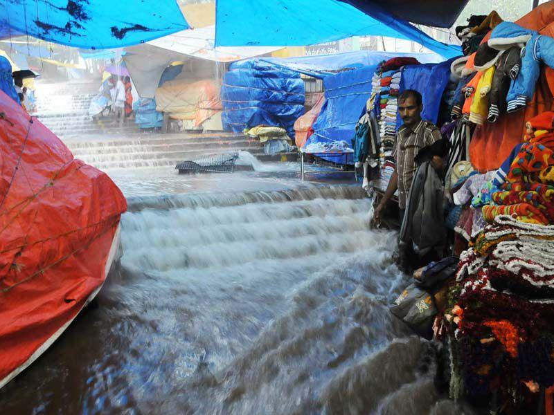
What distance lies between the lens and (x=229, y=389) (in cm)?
262

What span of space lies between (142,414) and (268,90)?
1152 centimetres

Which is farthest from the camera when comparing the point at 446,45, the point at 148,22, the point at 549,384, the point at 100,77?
the point at 100,77

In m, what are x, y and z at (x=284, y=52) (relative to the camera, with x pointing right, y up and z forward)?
(0.33, 7.05, 18.69)

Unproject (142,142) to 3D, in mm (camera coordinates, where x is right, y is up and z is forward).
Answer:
(-3736, 1795, 11392)

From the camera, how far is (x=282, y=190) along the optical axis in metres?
6.32

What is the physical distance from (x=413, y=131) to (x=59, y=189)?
3193 millimetres

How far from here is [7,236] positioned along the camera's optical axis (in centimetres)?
246

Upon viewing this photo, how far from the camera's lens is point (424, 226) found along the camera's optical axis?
3786 mm

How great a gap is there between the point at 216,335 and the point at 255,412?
2.98 ft

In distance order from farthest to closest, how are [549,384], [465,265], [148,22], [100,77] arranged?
[100,77] → [148,22] → [465,265] → [549,384]

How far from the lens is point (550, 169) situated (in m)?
2.06

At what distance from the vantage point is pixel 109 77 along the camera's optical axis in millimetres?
18875

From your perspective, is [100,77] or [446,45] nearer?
[446,45]

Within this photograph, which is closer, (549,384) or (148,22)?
(549,384)

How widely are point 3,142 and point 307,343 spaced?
2674mm

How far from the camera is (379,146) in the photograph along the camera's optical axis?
227 inches

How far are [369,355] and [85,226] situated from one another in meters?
2.30

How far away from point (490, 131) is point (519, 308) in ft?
5.72

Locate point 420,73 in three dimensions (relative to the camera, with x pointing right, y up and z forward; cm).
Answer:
(164, 154, 474)

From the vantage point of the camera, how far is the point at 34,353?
261cm

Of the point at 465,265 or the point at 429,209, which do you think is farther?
the point at 429,209

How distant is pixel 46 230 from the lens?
2.71 m
